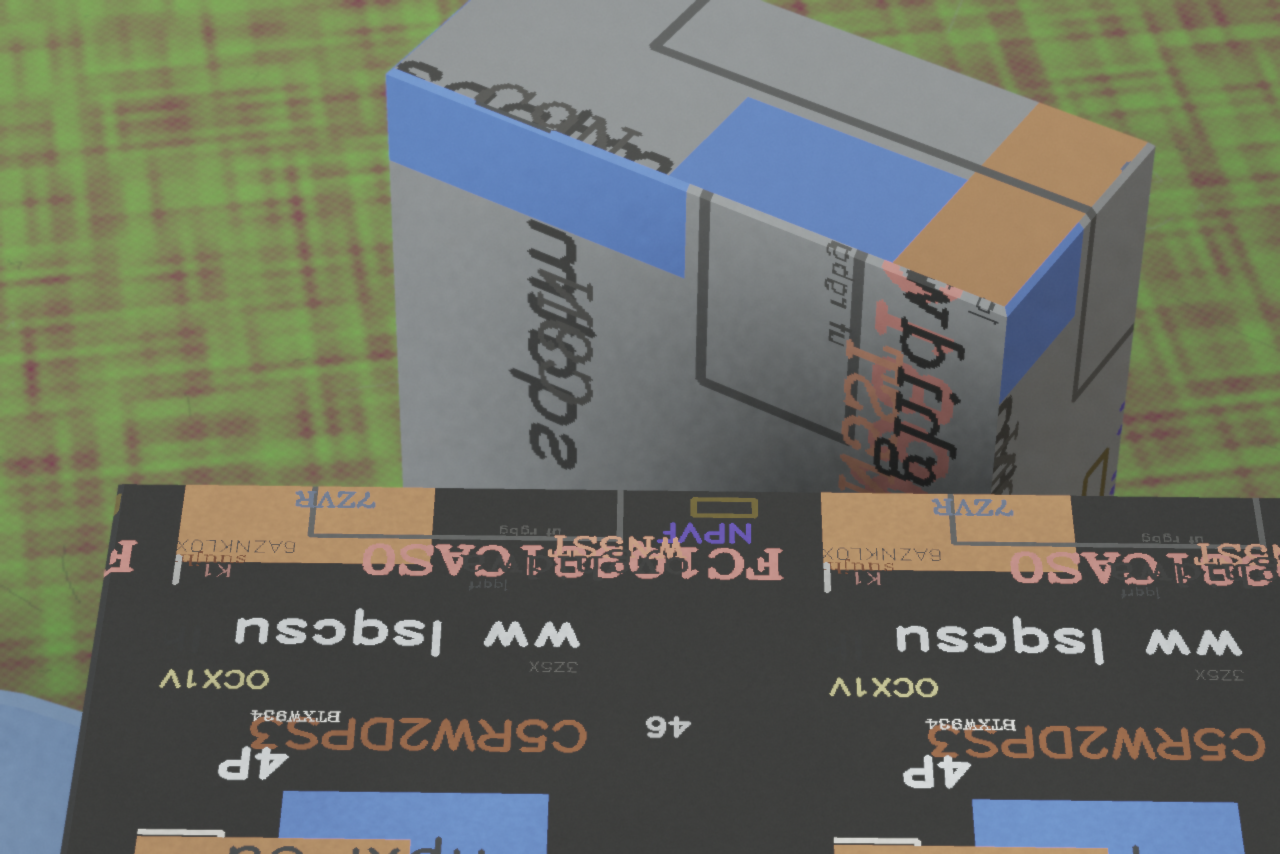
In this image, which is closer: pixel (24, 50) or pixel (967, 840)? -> Pixel (967, 840).
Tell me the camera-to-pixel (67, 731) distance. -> 24.8 inches.
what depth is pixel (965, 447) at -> 19.8 inches.
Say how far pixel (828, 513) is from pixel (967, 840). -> 1.8 inches.
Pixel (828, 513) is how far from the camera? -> 16.2 inches.
